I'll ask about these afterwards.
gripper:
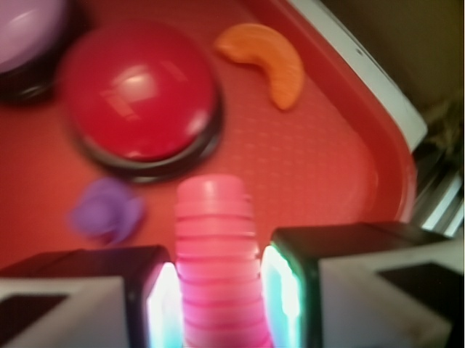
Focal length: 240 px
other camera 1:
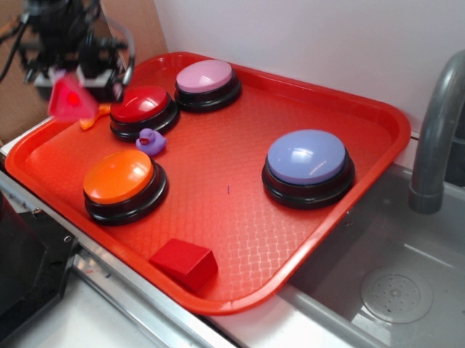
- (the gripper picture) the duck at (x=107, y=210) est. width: 30 millimetres
